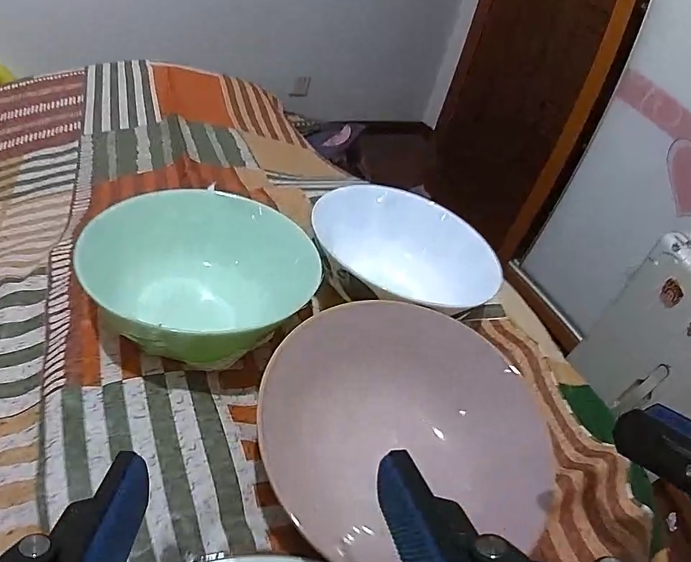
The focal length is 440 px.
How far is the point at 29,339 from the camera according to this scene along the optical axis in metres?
0.22

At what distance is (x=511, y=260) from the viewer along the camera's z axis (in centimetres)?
139.1

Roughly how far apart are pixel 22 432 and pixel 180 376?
9.7cm

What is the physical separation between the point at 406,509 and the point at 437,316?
0.17 metres

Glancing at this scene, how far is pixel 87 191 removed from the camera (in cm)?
39.2

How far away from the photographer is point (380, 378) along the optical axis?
241mm

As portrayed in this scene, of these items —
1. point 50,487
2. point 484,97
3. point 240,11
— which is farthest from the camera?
point 484,97

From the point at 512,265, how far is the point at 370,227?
116.2 centimetres

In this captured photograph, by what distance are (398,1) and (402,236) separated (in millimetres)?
1770

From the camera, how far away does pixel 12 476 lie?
0.16m

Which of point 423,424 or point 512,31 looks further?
point 512,31

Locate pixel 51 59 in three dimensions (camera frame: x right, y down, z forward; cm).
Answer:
(-83.6, -72.5, 100.3)

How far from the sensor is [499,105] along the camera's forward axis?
1.88 m

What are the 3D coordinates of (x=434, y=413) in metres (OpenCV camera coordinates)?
(0.054, 0.074, 0.245)

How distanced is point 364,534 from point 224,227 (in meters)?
0.21

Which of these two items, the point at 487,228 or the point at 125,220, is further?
the point at 487,228

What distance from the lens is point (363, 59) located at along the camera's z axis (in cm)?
178.2

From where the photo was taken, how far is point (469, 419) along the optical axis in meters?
0.24

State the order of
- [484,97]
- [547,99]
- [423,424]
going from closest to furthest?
[423,424]
[547,99]
[484,97]

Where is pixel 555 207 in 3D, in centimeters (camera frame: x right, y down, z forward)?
(65.5, -24.3, 124.5)

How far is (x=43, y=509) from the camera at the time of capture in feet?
0.48

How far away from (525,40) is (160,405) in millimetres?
2092

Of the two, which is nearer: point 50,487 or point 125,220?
point 50,487
